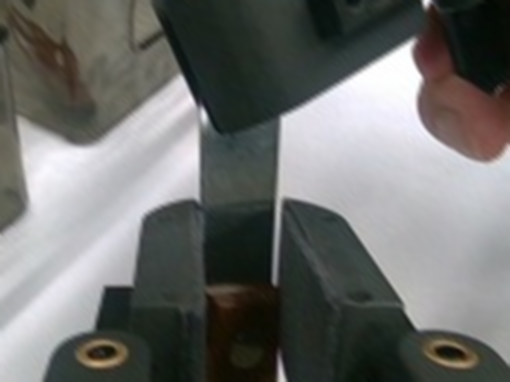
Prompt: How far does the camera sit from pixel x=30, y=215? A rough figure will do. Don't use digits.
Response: nine inches

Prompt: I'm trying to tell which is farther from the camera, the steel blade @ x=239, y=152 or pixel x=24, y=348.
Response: pixel x=24, y=348

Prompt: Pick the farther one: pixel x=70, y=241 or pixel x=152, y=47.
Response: pixel x=152, y=47

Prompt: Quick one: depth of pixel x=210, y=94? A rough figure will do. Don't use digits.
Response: four inches

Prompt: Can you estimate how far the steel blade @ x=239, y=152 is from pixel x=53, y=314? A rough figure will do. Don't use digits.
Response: six inches

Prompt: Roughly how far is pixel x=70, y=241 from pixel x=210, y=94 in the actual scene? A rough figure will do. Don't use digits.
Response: six inches

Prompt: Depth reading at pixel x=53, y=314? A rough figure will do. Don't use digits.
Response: eight inches

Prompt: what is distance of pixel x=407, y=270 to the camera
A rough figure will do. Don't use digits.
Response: ten inches

